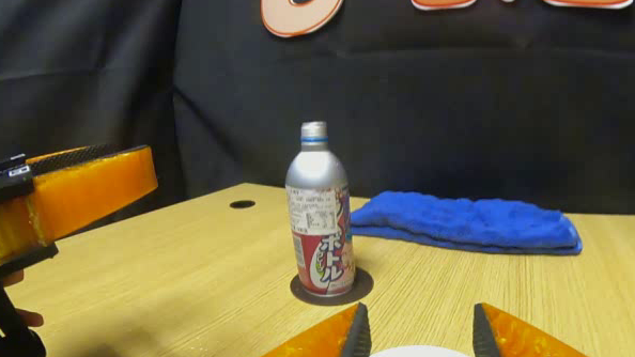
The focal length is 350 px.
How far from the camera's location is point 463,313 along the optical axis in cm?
28.9

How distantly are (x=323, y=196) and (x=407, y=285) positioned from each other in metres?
0.16

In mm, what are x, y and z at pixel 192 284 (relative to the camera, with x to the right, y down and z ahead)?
(-166, 149, 399)

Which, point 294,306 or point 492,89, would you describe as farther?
point 492,89

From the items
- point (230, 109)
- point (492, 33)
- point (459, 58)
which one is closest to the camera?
point (492, 33)

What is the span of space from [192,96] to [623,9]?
106.3 centimetres

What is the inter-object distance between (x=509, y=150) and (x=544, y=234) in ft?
0.64

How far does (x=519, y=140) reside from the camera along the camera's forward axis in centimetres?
48.1

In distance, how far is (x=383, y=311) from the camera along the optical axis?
317 millimetres

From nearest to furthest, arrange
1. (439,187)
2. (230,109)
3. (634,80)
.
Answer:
1. (634,80)
2. (439,187)
3. (230,109)

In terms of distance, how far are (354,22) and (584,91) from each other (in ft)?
1.46

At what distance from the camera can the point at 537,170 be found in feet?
1.56

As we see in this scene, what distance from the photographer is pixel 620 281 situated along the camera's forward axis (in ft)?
0.84

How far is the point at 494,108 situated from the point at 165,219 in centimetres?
67.1

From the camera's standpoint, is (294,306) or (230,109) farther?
(230,109)

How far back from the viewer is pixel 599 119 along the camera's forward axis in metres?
0.38

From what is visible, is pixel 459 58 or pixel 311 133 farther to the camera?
pixel 459 58

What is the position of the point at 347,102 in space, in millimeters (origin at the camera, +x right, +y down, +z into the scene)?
(56, -171, 663)

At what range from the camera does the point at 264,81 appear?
0.79 metres

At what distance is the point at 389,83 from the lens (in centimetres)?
59.5

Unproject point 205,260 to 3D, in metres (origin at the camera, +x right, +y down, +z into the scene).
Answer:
(-0.168, 0.132, 0.470)

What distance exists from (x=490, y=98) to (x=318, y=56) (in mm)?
368

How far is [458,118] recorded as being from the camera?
53.7cm
